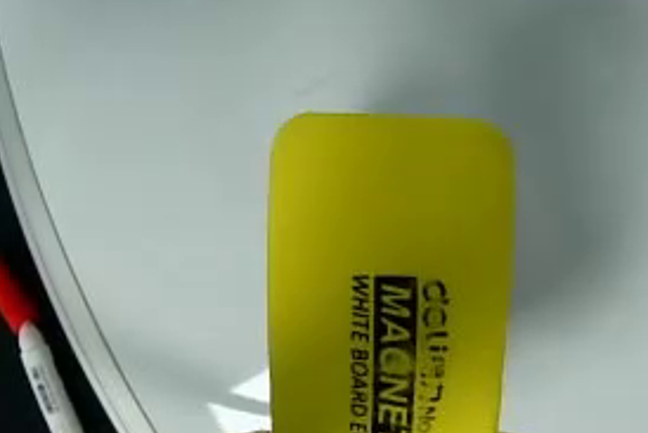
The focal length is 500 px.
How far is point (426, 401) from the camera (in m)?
0.088
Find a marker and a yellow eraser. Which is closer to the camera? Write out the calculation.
Marker: pixel (15, 306), depth ≈ 17.6 cm
Yellow eraser: pixel (393, 214), depth ≈ 8.9 cm
Depths: 8.9 < 17.6
Closer: yellow eraser
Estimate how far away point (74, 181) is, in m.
0.180
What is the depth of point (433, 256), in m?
0.090
